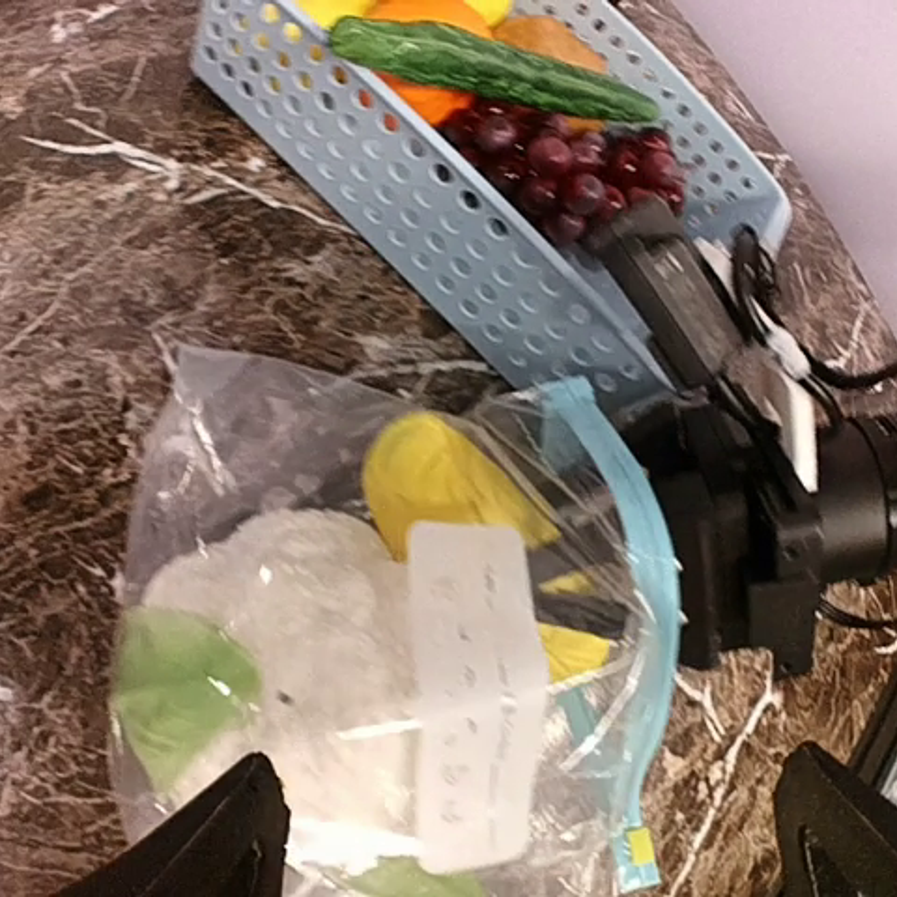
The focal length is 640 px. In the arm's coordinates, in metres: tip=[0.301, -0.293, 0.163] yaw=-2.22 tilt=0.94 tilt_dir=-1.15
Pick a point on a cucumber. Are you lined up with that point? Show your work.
Cucumber: pixel (428, 55)
Spot straight below the gripper: (384, 752)
Error right in the image ≈ -0.008 m, ignoring height (the point only appears right of the landing spot because of the viewpoint)
Error up in the image ≈ 0.235 m
Image right, in the arm's axes = (cos(yaw), sin(yaw)) = (cos(-2.22), sin(-2.22)) = (-0.605, -0.797)
Image up, in the arm's axes = (-sin(yaw), cos(yaw)) = (0.797, -0.605)
Move = error right * image right + error up * image up = -0.008 * (-0.605, -0.797) + 0.235 * (0.797, -0.605) = (0.192, -0.136) m
Goal = tip + move = (0.301, -0.293) + (0.192, -0.136) = (0.493, -0.429) m
Length of the move = sqrt(0.192^2 + (-0.136)^2) = 0.235 m
Lined up (within 0.02 m)? 0.235 >= 0.02, so no
